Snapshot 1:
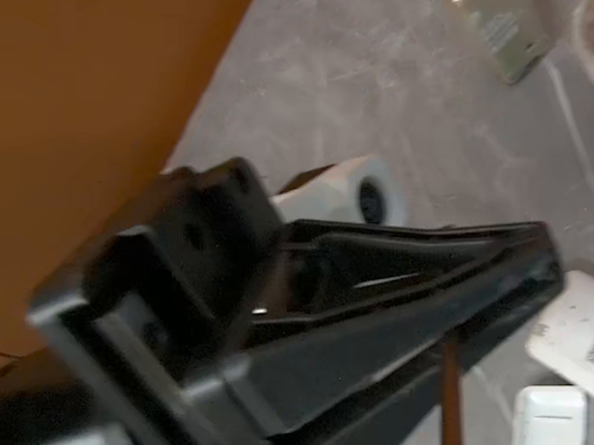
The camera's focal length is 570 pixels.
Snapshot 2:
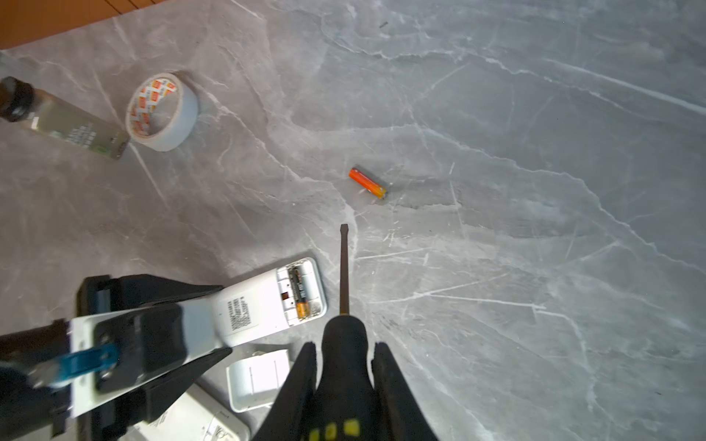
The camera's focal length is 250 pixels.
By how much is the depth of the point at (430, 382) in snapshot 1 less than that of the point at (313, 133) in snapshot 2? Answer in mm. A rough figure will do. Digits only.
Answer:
148
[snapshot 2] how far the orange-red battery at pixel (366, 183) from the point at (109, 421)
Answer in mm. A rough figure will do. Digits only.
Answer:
244
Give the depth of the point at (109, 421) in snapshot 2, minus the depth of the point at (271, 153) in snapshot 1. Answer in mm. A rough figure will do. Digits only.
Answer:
-414
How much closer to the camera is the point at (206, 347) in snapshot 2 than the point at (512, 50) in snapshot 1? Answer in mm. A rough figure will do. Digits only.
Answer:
233
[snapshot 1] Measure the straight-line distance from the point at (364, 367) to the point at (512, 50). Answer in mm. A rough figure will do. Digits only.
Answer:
315
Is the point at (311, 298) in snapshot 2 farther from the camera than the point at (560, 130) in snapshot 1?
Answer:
nope
